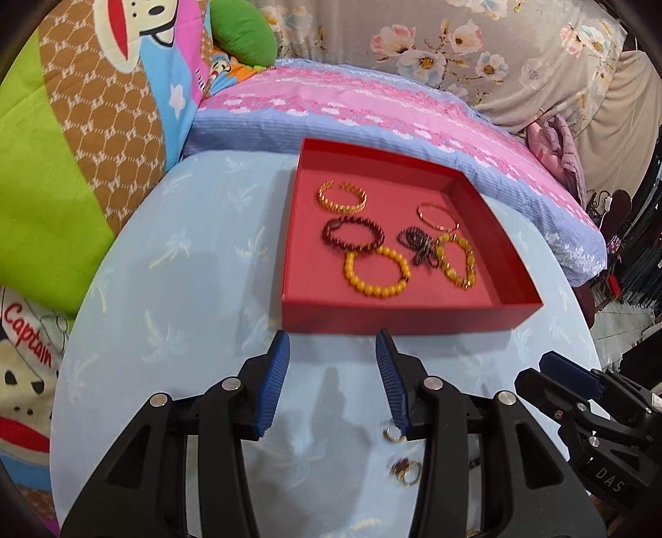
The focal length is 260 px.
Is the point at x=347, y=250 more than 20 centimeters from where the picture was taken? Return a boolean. True
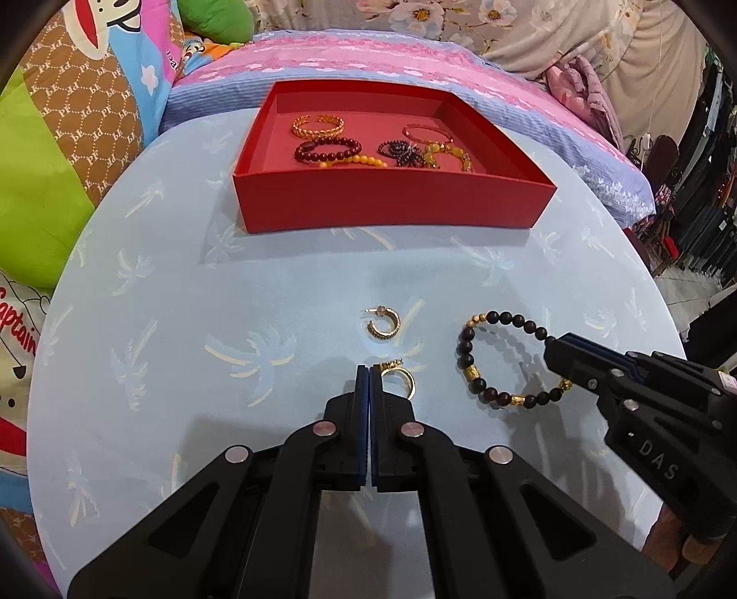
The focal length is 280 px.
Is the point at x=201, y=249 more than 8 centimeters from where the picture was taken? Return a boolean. True
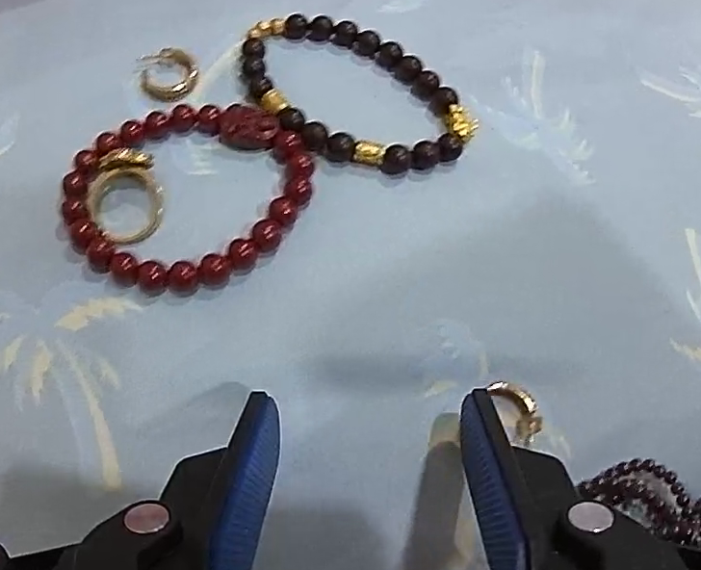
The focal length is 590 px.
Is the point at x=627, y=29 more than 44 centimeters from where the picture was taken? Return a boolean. False
